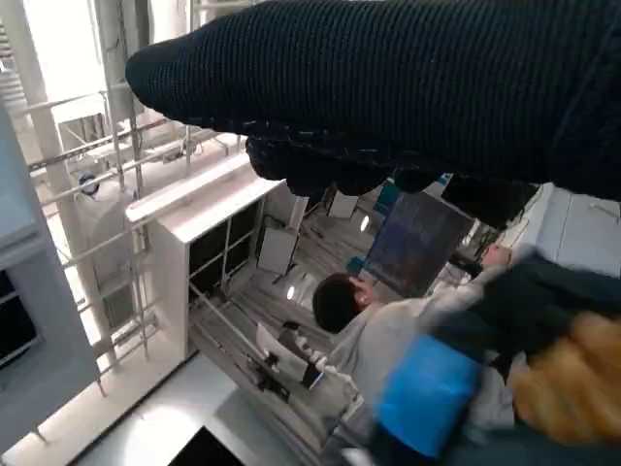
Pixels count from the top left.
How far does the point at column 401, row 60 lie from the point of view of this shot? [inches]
2.4 inches
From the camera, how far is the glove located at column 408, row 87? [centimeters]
6.2 centimeters
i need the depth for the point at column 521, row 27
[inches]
2.1 inches
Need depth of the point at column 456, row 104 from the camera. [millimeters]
60 millimeters
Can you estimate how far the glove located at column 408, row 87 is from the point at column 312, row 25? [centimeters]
1.9 centimeters
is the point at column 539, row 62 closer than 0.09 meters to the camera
yes
